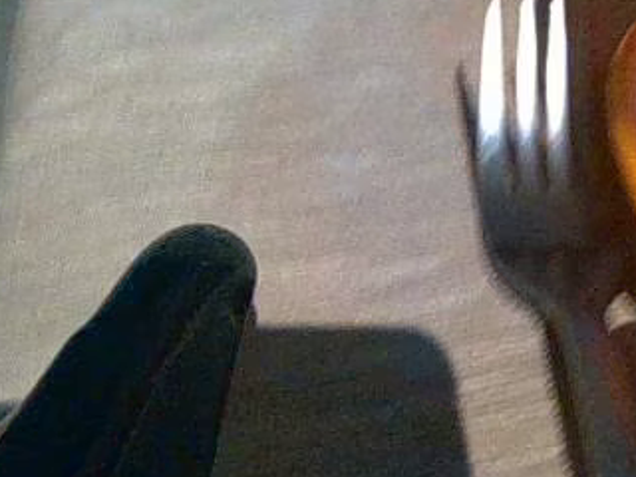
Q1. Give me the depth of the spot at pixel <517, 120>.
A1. 15 cm.

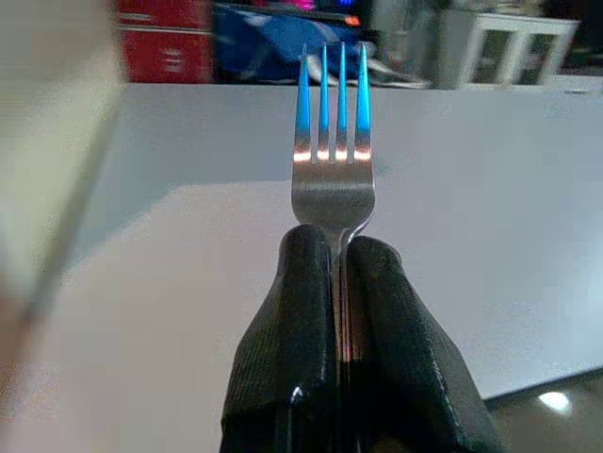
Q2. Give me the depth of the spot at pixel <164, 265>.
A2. 24 cm.

